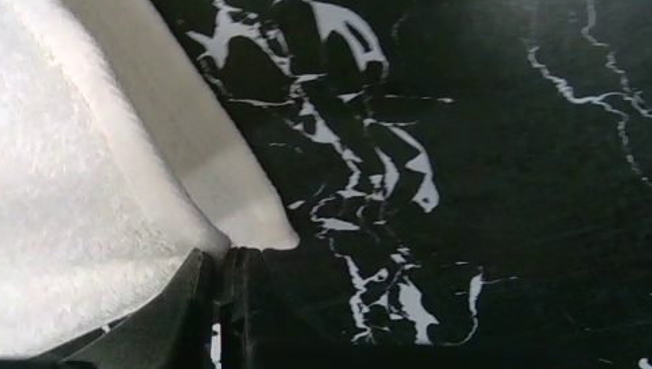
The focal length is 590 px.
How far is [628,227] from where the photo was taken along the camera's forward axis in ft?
0.636

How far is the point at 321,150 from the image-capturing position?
0.194m

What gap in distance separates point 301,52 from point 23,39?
0.087 m

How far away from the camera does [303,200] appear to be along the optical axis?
20.7cm

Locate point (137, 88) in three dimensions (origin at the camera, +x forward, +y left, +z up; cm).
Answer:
(18.0, 6.0, 3.0)

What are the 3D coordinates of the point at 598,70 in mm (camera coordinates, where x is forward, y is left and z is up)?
(168, -73, 31)

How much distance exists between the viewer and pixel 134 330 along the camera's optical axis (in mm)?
86

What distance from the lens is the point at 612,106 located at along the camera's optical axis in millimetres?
173

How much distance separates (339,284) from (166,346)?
0.151 metres

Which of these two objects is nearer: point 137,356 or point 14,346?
point 137,356

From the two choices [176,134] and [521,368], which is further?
[176,134]

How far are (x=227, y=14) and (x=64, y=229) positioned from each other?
4.23 inches

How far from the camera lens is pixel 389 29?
169 mm

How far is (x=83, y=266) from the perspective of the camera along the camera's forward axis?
8.86 inches

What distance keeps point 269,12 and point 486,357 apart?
0.492ft

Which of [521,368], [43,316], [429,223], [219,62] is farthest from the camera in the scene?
[43,316]

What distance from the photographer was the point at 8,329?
0.840 feet

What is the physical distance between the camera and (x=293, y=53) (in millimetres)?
177

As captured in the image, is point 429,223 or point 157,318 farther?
point 429,223

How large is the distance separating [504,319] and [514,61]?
0.100m

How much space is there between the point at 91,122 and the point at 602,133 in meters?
0.156

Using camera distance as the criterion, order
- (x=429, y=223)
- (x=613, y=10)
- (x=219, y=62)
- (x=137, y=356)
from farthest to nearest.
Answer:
1. (x=429, y=223)
2. (x=219, y=62)
3. (x=613, y=10)
4. (x=137, y=356)

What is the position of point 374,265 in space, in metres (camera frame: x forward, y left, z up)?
(0.218, -0.017, -0.030)
